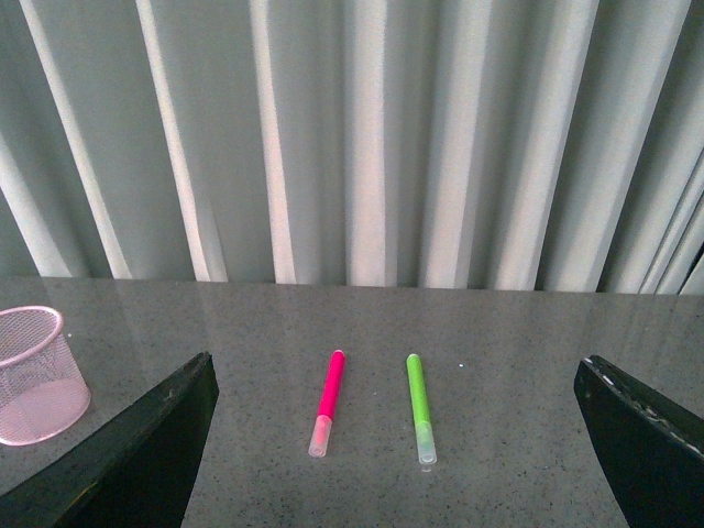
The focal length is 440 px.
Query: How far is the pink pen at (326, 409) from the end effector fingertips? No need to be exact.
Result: 35 centimeters
